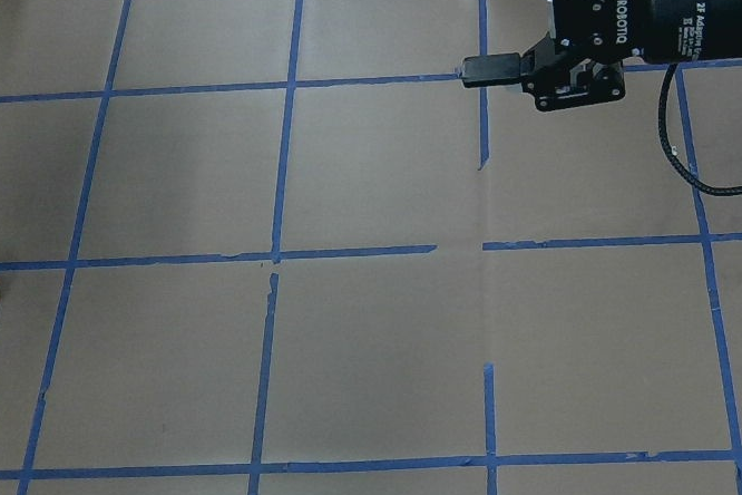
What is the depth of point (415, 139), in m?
0.948
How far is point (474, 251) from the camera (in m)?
0.881
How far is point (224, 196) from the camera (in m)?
0.932
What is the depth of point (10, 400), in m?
0.837
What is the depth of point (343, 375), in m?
0.831
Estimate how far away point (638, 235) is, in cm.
87.4
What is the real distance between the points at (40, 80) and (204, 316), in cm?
42.7
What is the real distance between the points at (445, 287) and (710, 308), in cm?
28.9
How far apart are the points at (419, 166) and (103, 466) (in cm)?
47.4
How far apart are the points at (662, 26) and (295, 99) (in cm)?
65.0
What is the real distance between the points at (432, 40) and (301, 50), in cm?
17.2
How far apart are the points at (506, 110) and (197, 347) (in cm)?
45.4
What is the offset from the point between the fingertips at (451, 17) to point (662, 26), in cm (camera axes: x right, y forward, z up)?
11.6, -4.8, -2.0
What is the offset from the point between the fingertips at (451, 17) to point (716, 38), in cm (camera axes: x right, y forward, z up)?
14.7, -4.5, -2.6
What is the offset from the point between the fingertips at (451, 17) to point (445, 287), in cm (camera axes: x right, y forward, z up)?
-1.6, 39.2, -17.8
